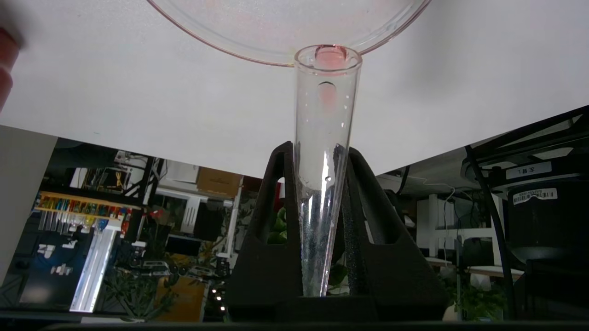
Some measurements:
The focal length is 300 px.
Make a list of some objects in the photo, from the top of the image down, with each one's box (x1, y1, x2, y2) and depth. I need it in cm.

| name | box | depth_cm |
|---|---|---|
| cardboard box | [197, 167, 242, 198] | 246.2 |
| black cylindrical machine | [508, 179, 589, 263] | 26.2 |
| white shelf | [467, 266, 524, 280] | 261.0 |
| green plant | [105, 269, 178, 320] | 308.6 |
| green plant | [438, 275, 506, 321] | 260.7 |
| cardboard box | [154, 276, 206, 322] | 311.5 |

